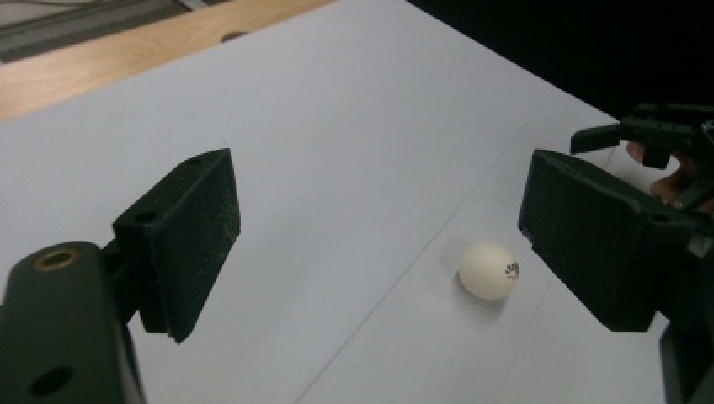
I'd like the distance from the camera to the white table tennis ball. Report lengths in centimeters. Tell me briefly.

That's 24.2 cm.

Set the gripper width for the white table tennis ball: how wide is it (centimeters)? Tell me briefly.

It measures about 3.7 cm.

